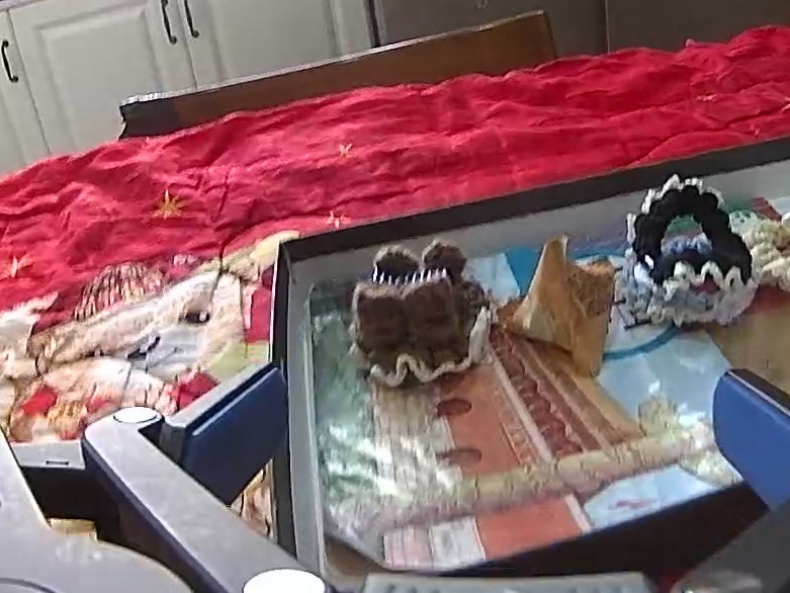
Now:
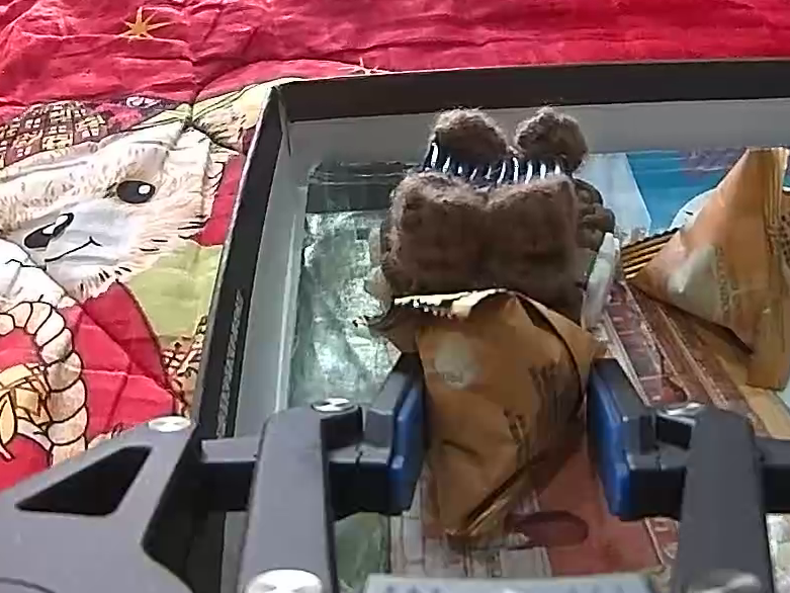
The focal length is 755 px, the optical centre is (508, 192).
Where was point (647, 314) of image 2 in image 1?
[516, 344]
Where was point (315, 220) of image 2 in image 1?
[316, 319]
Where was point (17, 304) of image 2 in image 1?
[135, 392]
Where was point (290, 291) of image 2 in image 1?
[308, 360]
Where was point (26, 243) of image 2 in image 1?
[130, 357]
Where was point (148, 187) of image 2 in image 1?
[205, 314]
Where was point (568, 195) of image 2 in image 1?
[445, 285]
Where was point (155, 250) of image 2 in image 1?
[219, 350]
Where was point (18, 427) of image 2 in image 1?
hidden
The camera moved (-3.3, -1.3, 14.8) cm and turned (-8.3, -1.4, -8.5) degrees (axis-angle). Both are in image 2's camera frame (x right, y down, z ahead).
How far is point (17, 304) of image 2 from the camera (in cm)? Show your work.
Match in image 1: (135, 392)
Lens distortion: too large to triangulate
Depth by eye ~ 19.8 cm
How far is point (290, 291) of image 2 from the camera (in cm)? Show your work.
Match in image 1: (308, 360)
Lens distortion: too large to triangulate
Depth by eye ~ 19.9 cm
